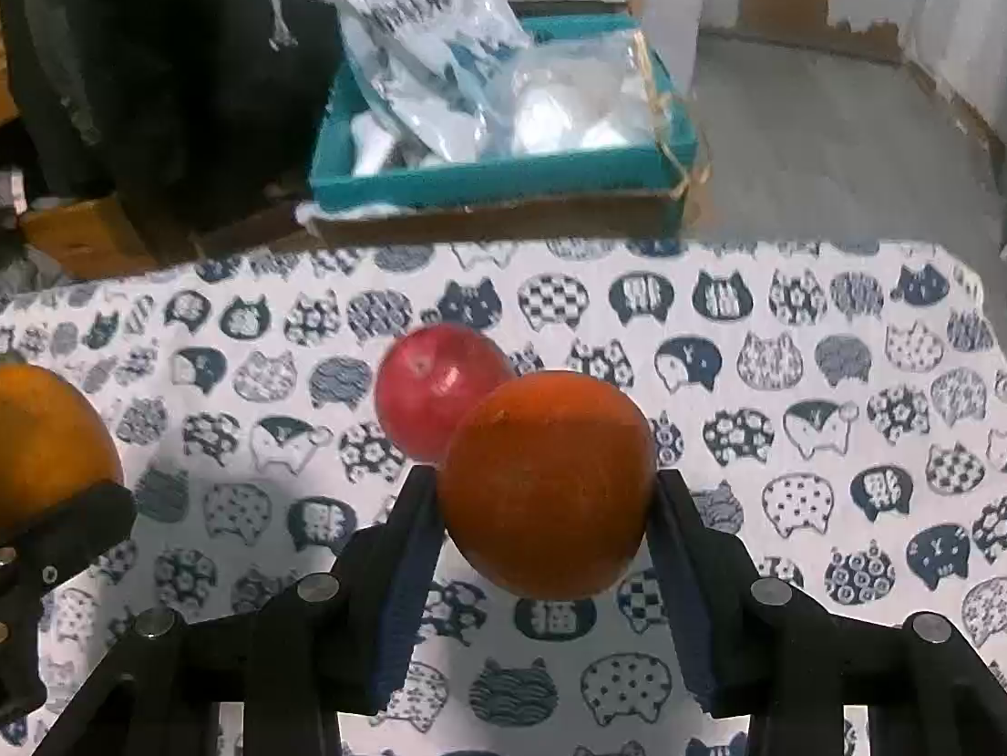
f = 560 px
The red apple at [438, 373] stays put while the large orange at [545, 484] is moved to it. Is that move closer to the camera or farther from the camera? farther
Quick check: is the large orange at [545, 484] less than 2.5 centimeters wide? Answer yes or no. No
